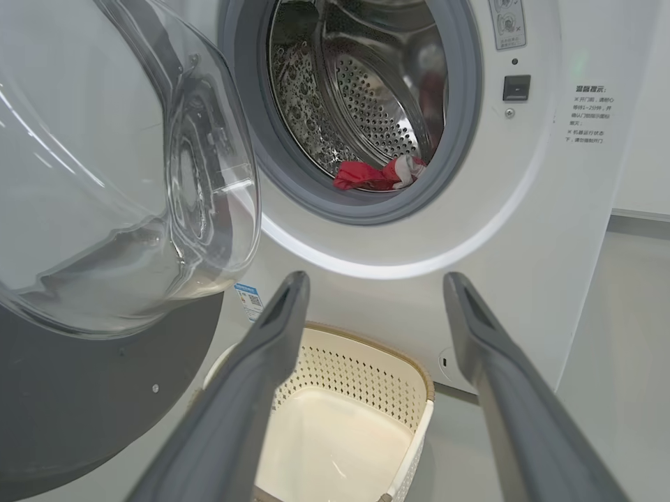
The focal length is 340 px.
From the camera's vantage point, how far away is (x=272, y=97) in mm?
482

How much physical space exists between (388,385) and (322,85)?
56.8cm

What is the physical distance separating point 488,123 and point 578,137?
0.075 meters

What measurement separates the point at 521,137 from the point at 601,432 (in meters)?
0.420

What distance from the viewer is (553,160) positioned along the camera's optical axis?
27.8 cm

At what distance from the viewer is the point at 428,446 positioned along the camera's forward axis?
452 mm

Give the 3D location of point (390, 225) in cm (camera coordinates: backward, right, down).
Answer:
(-41.3, 6.6, -3.0)

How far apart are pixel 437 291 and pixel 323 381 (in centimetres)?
24.7

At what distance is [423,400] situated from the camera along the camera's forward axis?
392 mm

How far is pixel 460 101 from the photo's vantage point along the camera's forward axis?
303 millimetres

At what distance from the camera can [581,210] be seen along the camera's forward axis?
28.5cm

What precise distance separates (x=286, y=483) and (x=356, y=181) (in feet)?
1.348

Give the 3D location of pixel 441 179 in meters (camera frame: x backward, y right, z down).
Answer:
(-0.349, 0.108, -0.073)

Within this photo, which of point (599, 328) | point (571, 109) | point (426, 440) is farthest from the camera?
point (599, 328)

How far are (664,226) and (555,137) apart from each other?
0.850 meters

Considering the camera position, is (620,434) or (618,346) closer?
(620,434)

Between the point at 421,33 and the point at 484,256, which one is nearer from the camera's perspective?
the point at 484,256

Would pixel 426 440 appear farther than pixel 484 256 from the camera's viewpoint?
Yes

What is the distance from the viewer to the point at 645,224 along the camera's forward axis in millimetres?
826

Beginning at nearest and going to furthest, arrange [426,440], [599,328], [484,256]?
[484,256] → [426,440] → [599,328]

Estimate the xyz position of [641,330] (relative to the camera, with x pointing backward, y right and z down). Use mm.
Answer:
(-547, 541, 138)

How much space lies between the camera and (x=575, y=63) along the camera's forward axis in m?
0.241

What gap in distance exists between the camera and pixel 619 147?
0.824 ft
